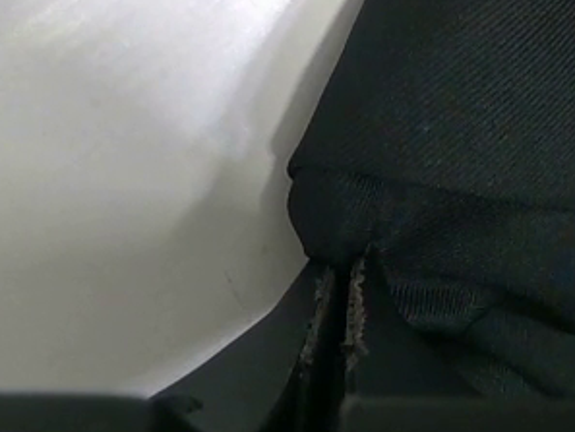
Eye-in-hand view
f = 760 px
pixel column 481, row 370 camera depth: 0.175 m
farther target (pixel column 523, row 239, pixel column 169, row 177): pixel column 523, row 239
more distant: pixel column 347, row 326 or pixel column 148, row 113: pixel column 148, row 113
